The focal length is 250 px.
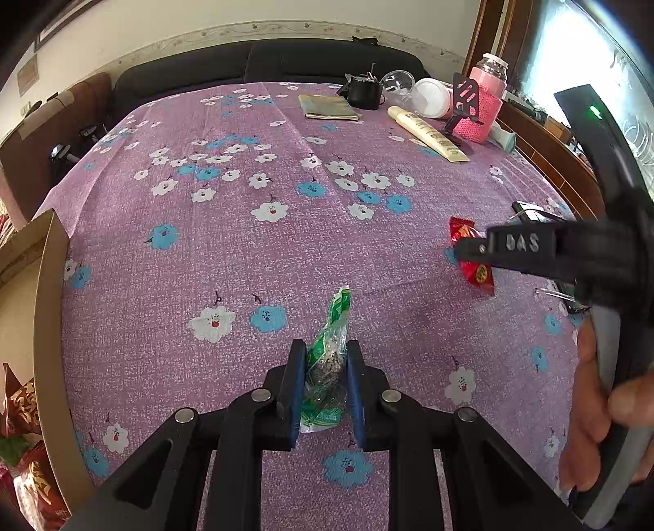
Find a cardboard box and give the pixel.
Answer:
(45, 327)

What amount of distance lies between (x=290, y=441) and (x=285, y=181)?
0.635 ft

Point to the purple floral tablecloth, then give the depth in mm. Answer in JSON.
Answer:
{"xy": [245, 253], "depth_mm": 159}

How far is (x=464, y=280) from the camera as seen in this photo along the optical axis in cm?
16.7

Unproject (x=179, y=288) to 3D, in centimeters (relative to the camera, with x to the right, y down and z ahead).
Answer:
(-9.0, 0.4, 13.9)

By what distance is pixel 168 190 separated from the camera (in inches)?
7.31

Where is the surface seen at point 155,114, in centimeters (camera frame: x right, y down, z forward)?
(-31.2, -31.2, 30.8)

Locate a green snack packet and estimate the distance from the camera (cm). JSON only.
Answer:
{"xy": [329, 360], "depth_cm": 10.9}

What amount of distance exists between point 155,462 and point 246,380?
0.072 m

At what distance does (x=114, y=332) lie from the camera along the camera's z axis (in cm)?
11.6

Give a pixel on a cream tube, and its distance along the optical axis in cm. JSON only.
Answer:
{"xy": [425, 133], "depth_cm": 28.6}

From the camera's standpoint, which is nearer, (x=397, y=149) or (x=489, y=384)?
(x=489, y=384)

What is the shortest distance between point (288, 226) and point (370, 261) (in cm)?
6.2

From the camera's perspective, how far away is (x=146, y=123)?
0.937 feet

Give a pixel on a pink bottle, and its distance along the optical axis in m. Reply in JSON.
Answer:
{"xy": [487, 98], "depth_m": 0.267}

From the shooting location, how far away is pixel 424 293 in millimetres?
157

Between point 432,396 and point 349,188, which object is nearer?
point 432,396

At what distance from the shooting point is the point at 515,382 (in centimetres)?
12.5

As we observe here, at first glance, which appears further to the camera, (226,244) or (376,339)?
(226,244)

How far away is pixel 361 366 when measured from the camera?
0.316 ft

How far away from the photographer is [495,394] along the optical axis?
0.121m

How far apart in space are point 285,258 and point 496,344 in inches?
6.19
